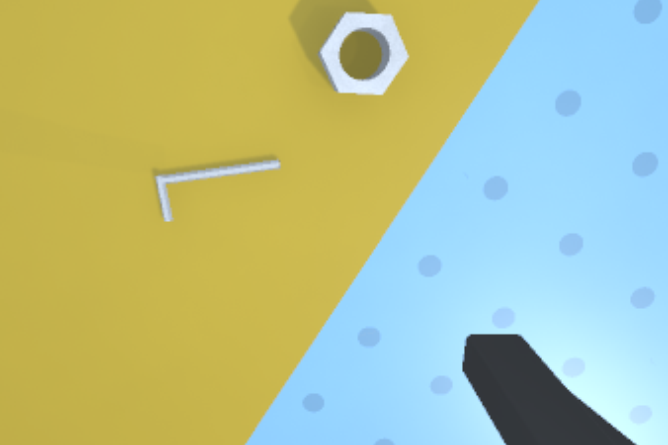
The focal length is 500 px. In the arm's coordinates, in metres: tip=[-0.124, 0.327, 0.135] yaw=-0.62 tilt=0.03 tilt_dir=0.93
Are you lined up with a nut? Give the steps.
Nut: pixel (388, 52)
Spot straight below the gripper: (252, 203)
Gap right in the picture ≈ 0.047 m
Gap up in the picture ≈ 0.056 m
Picture right, in the arm's axes = (cos(yaw), sin(yaw)) = (cos(-0.62), sin(-0.62)) = (0.814, -0.581)
Picture up, in the arm's axes = (-sin(yaw), cos(yaw)) = (0.581, 0.814)
Move = gap right × picture right + gap up × picture up = 0.047 × (0.814, -0.581) + 0.056 × (0.581, 0.814) = (0.071, 0.018) m
New position = tip + move = (-0.124, 0.327) + (0.071, 0.018) = (-0.053, 0.345) m
Distance to move = √(0.071² + 0.018²) = 0.073 m
Lined up (within 0.02 m)? 0.073 ≥ 0.02, so no
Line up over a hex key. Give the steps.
Hex key: pixel (206, 175)
Spot straight below the gripper: (252, 203)
Gap right in the picture ≈ -0.017 m
Gap up in the picture ≈ 0.011 m
Picture right, in the arm's axes = (cos(yaw), sin(yaw)) = (cos(-0.62), sin(-0.62)) = (0.814, -0.581)
Picture up, in the arm's axes = (-sin(yaw), cos(yaw)) = (0.581, 0.814)
Move = gap right × picture right + gap up × picture up = -0.017 × (0.814, -0.581) + 0.011 × (0.581, 0.814) = (-0.007, 0.019) m
New position = tip + move = (-0.124, 0.327) + (-0.007, 0.019) = (-0.131, 0.346) m
Distance to move = √((-0.007)² + 0.019²) = 0.02025 m
Lined up to begin with (within 0.02 m)? 0.02025 ≥ 0.02, so no
